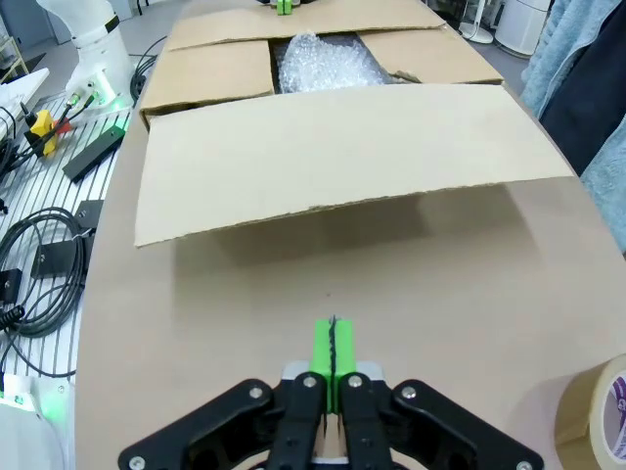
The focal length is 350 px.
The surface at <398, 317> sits 278 mm from the camera.
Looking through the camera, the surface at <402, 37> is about 347 mm away.
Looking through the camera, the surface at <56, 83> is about 2178 mm away.
